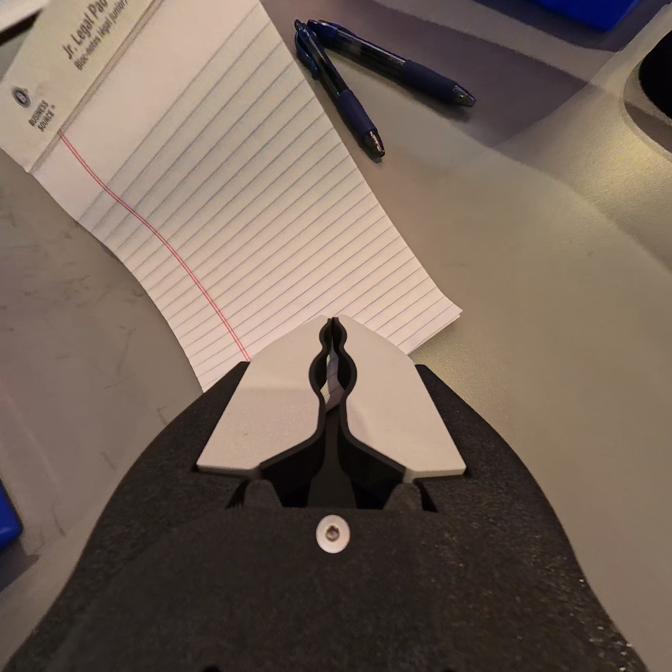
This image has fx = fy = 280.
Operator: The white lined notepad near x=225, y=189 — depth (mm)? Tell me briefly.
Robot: 165 mm, roughly.
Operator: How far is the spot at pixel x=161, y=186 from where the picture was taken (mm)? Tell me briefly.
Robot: Roughly 166 mm.
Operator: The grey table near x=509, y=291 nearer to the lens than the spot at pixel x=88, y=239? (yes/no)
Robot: Yes.
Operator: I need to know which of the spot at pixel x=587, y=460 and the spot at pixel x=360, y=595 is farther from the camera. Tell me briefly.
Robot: It would be the spot at pixel x=587, y=460.
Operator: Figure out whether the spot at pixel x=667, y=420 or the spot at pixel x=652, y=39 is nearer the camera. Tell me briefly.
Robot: The spot at pixel x=667, y=420 is in front.
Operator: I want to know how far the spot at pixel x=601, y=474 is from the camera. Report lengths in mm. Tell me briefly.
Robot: The depth is 126 mm.
